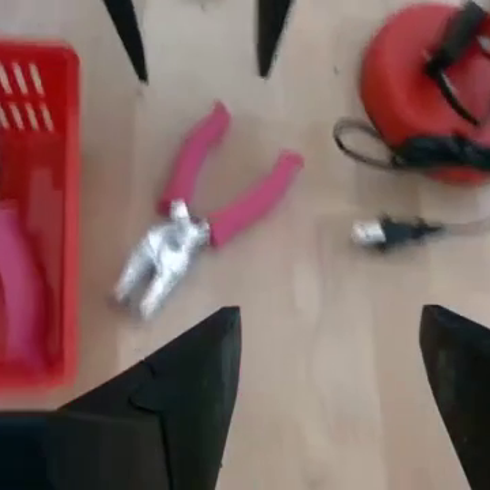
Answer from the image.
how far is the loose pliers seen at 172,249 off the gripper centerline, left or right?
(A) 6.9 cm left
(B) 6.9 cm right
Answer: A
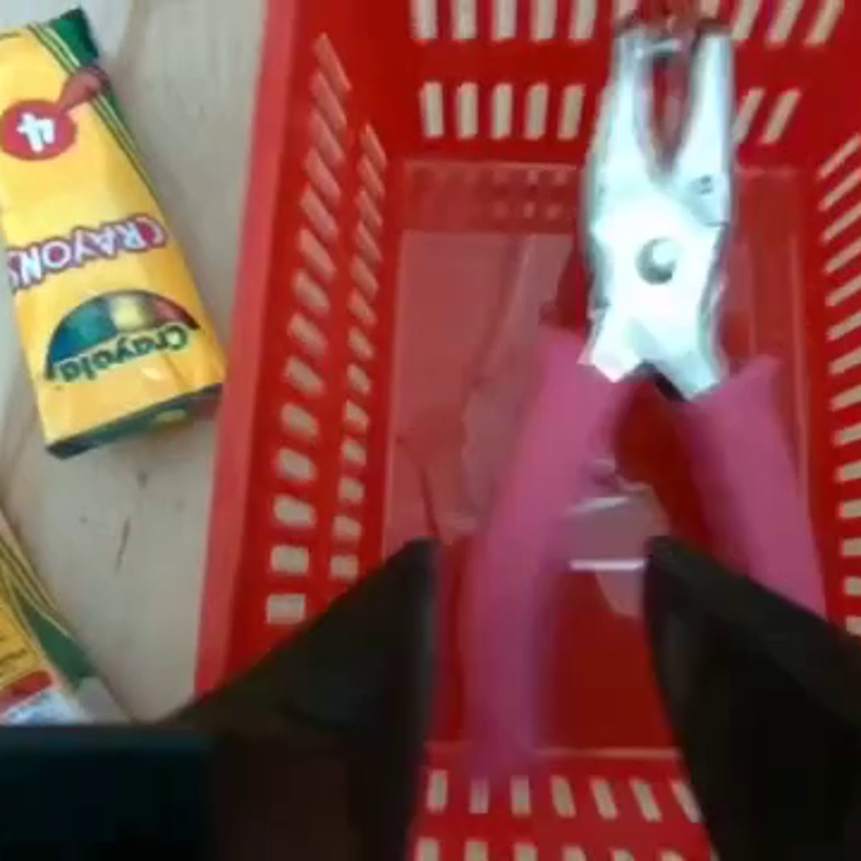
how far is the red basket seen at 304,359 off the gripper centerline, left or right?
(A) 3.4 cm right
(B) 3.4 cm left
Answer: B
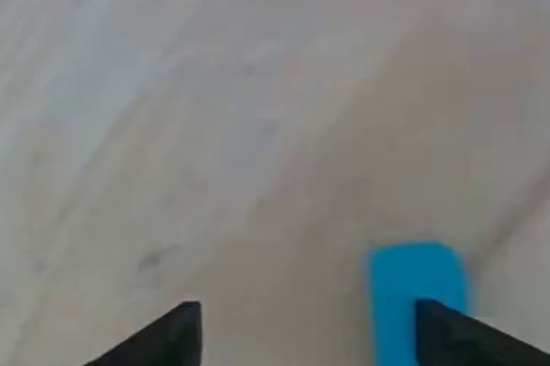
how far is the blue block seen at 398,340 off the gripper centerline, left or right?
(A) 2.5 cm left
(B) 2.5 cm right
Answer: B
